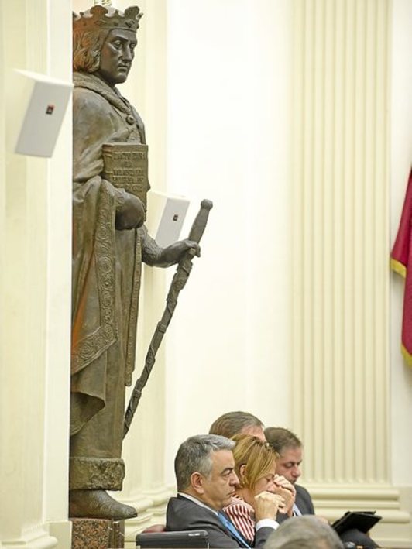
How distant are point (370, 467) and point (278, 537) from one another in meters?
13.2

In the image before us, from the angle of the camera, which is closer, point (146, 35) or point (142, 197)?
point (142, 197)

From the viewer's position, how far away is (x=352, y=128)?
20.3 meters

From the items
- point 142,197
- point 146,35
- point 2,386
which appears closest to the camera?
point 2,386

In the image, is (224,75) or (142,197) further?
(224,75)

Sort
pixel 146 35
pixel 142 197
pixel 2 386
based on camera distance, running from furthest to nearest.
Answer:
1. pixel 146 35
2. pixel 142 197
3. pixel 2 386

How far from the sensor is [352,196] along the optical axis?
20.2 metres

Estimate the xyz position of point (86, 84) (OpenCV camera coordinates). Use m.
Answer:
(-0.59, -0.94, 13.01)

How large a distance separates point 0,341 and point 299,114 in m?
9.94

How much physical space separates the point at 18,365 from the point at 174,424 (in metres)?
7.98

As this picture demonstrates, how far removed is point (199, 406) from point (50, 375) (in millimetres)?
7976

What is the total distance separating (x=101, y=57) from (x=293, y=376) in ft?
24.5

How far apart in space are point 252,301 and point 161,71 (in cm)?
286

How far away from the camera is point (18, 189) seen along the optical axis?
10.9 metres

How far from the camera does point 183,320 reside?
19.4 metres

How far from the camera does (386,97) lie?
66.4 ft

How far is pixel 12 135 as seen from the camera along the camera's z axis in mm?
10386

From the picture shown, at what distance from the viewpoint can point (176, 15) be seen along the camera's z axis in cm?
1964

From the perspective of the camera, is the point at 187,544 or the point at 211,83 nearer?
the point at 187,544

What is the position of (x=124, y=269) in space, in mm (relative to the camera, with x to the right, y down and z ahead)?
(-401, -23, 12941)

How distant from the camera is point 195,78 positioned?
20006mm

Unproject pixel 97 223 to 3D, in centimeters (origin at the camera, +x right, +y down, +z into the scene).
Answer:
(-52, -24, 1252)

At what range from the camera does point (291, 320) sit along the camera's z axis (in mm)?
20362
